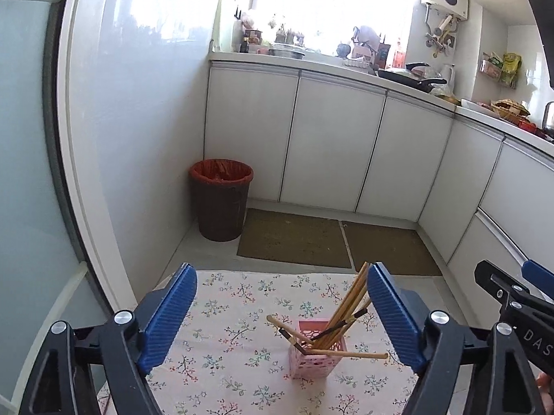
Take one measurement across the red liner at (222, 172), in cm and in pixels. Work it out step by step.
Physical size ≈ 27.1 cm
Edges: (189, 172), (253, 172)
Size in pixels = 253 - 189 = 64 px
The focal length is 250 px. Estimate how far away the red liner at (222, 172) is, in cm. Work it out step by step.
Distance from the camera = focal length × physical size / size in pixels = 250 × 27.1 / 64 = 105.9 cm
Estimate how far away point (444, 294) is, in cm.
92.9
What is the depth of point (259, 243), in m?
1.11
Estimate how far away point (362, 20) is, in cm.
133.4
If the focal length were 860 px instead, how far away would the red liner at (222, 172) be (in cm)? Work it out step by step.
Distance from the camera = focal length × physical size / size in pixels = 860 × 27.1 / 64 = 364.2 cm
